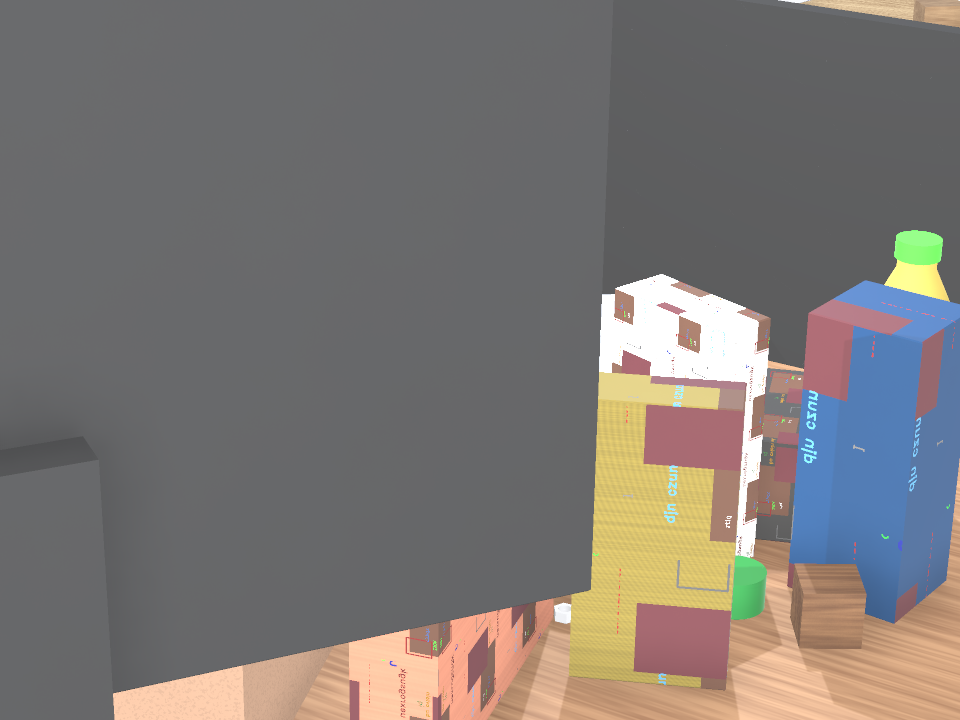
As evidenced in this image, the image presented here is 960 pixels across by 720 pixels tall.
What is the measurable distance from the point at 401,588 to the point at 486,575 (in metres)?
0.044

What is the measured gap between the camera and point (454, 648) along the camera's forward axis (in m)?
1.163

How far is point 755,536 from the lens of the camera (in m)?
1.450

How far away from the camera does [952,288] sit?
181.1 centimetres

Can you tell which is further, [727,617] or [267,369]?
[727,617]

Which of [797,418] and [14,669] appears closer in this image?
[14,669]

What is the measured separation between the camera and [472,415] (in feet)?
3.311

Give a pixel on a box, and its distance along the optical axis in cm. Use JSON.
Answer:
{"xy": [879, 443], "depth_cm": 131.5}

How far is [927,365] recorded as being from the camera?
1.289m

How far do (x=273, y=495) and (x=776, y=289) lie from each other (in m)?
0.991

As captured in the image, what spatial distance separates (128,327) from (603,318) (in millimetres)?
638

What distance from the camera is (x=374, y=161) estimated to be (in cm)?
94.0

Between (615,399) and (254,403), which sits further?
(615,399)

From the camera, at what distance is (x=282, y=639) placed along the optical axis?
101.0 centimetres

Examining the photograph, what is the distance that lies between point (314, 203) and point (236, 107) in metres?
0.057

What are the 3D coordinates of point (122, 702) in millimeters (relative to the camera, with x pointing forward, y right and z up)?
(1157, -189, -181)

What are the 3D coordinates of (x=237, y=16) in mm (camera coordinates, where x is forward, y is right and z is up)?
(890, -99, 140)

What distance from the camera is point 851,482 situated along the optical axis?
4.384 feet
